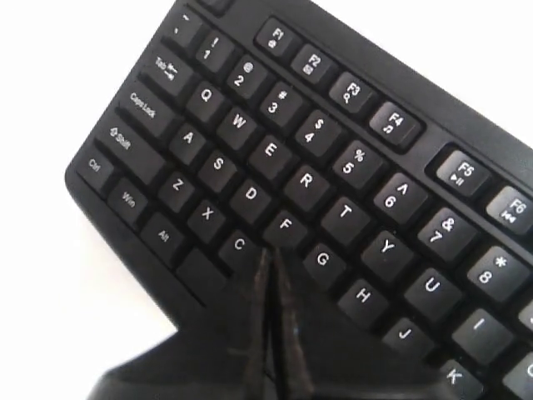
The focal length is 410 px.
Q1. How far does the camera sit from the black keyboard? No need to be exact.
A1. about 7 inches

